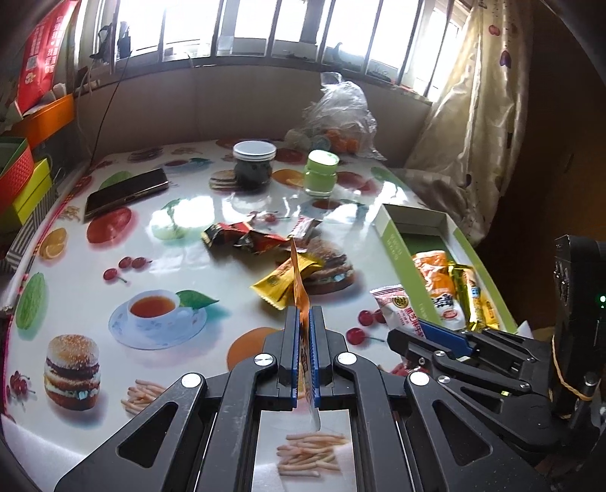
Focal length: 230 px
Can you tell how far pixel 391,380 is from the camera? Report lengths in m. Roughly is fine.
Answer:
Its depth is about 0.07 metres.
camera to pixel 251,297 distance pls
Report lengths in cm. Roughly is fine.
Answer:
23 centimetres, roughly.
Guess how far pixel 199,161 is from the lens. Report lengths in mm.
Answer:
Estimated at 412 millimetres.
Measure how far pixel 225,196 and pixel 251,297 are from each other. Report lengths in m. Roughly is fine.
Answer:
It comes to 0.19 metres.
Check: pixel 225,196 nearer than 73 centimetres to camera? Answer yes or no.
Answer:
yes
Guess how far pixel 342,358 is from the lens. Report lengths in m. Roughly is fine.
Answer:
Maybe 0.08 metres.
